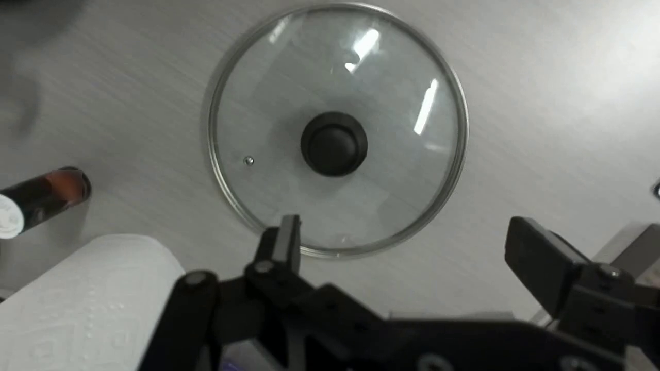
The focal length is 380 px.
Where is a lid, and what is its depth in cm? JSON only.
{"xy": [337, 119], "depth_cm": 32.3}
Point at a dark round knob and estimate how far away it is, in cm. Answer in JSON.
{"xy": [333, 140], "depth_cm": 31.9}
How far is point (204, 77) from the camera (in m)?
0.36
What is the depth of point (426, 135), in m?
0.37
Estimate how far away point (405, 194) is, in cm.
38.5
